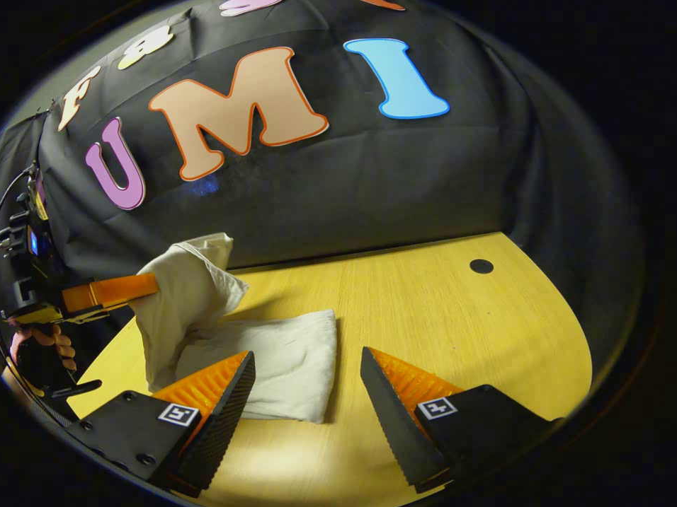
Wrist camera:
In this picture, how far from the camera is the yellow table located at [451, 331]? Estimated at 31.6 centimetres.
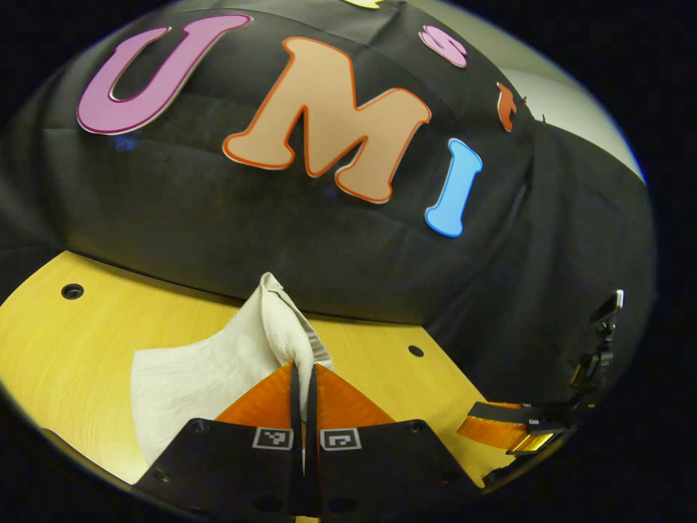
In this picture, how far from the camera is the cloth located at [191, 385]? Estimated at 21.9 centimetres.
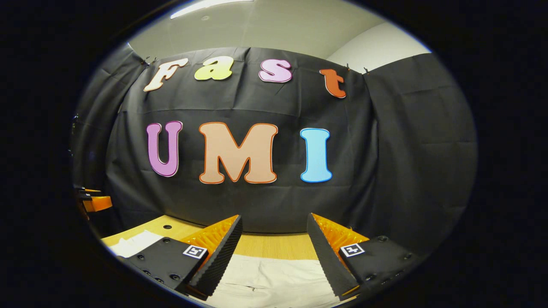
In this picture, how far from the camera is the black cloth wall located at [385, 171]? Estimated at 64.2 centimetres.
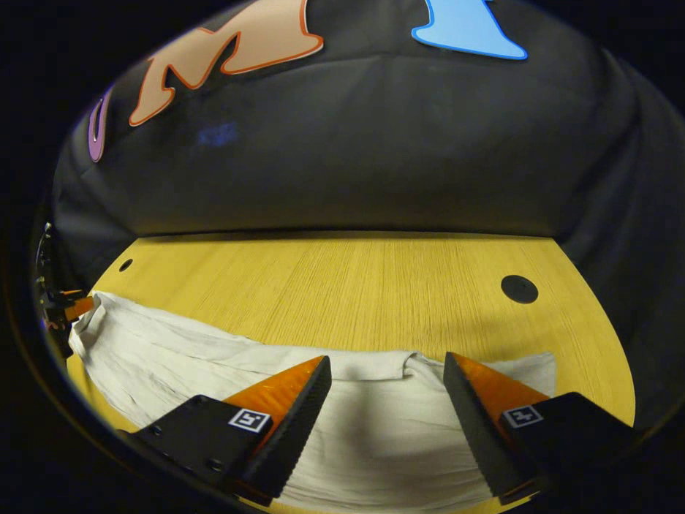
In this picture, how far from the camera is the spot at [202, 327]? Estimated at 26.4 centimetres.
